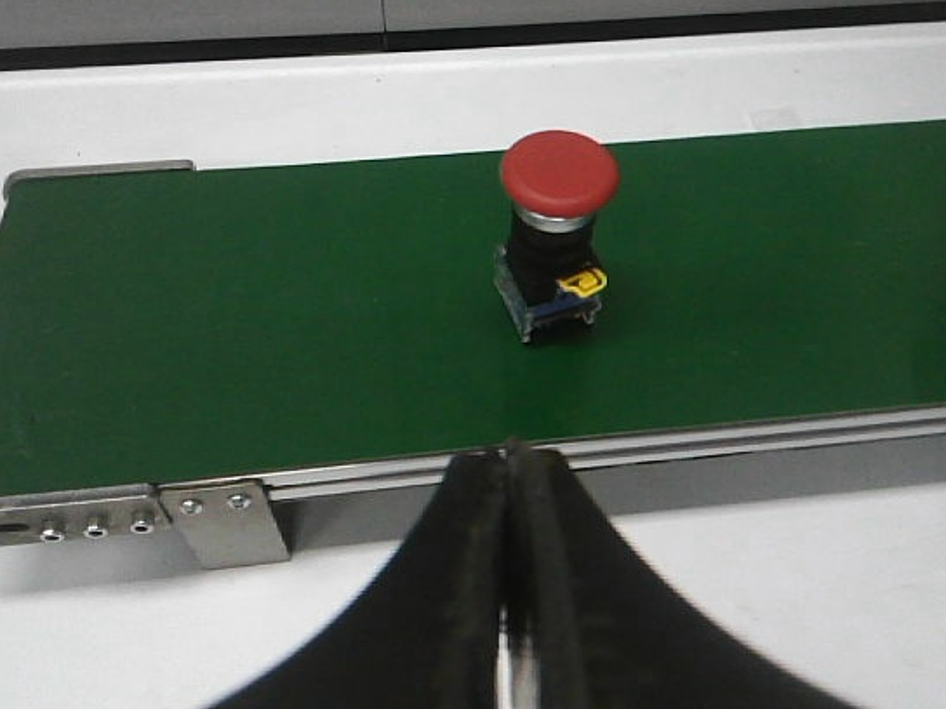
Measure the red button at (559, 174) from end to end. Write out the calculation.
Actual span ≈ 3.7 cm
Opposite edges: (501, 174), (618, 174)
Span in pixels = 618 - 501 = 117 px
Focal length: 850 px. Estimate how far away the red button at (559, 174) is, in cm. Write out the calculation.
Distance = focal length × actual span / span in pixels = 850 × 3.7 / 117 = 26.9 cm
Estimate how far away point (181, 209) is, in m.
0.36
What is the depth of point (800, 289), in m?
0.34
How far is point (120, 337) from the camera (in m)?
0.32
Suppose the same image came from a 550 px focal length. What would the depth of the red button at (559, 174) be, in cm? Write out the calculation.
Distance = focal length × actual span / span in pixels = 550 × 3.7 / 117 = 17.4 cm
